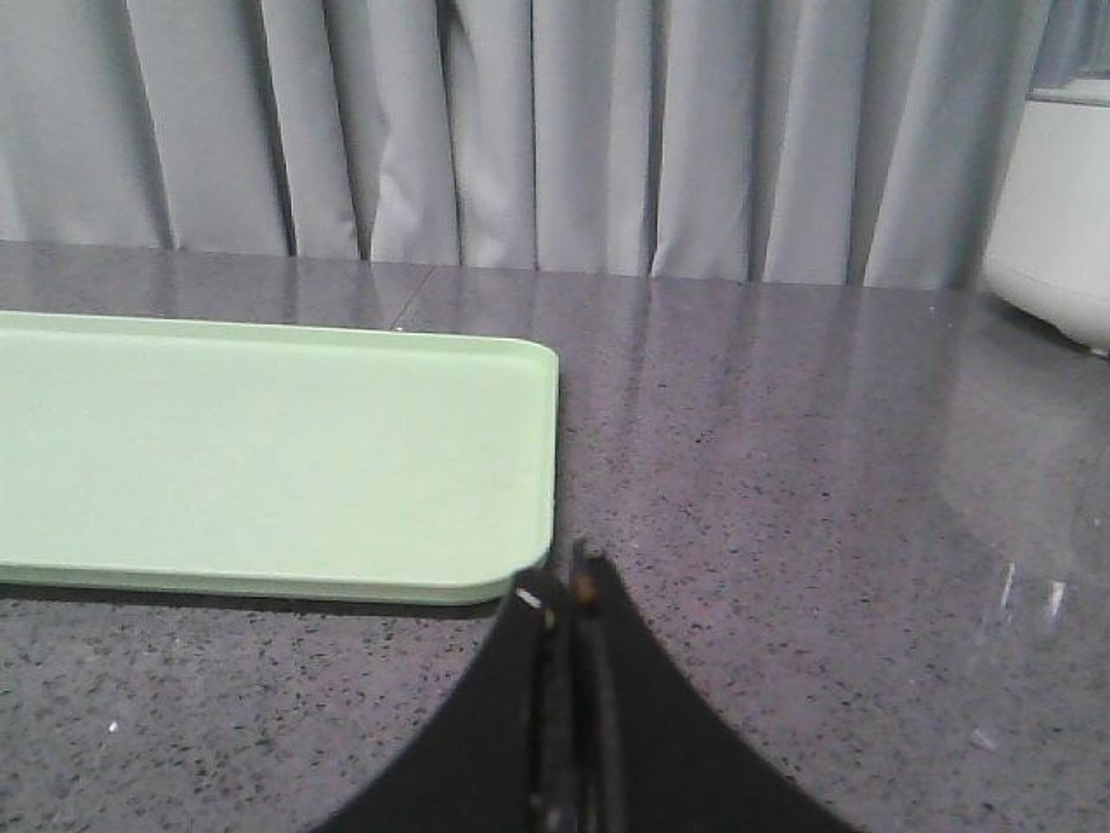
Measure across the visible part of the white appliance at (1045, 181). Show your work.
Physical span ≈ 14.6 cm
Edges: (1045, 103), (1045, 320)
Span in the image = 320 − 103 = 217 px
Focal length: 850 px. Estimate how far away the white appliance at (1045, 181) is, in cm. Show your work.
Distance from the camera = focal length × physical span / span in the image = 850 × 14.6 / 217 = 57.2 cm
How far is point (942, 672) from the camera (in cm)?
26.7
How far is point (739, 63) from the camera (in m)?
0.67
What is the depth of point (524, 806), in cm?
6.3
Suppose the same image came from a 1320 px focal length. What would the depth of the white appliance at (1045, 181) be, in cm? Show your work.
Distance from the camera = focal length × physical span / span in the image = 1320 × 14.6 / 217 = 88.8 cm
